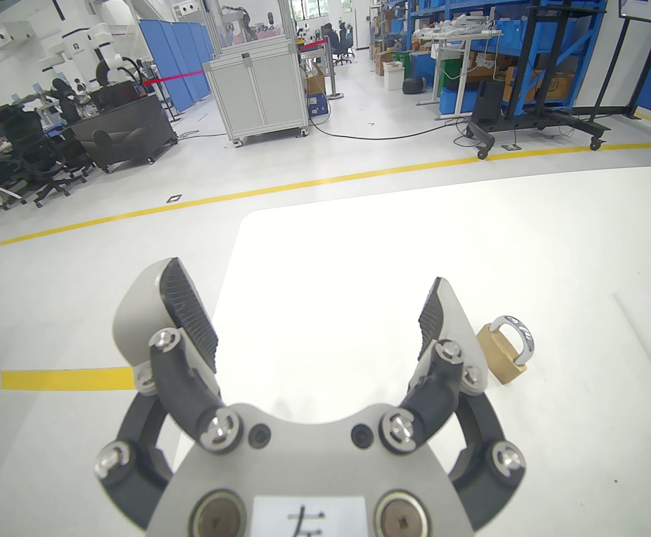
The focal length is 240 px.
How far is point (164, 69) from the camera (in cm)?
425.6
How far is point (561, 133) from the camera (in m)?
1.993
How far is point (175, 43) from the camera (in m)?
4.356
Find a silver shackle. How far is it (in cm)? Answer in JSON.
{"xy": [507, 319], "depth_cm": 18.5}
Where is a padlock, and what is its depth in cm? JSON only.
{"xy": [505, 362], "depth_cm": 19.6}
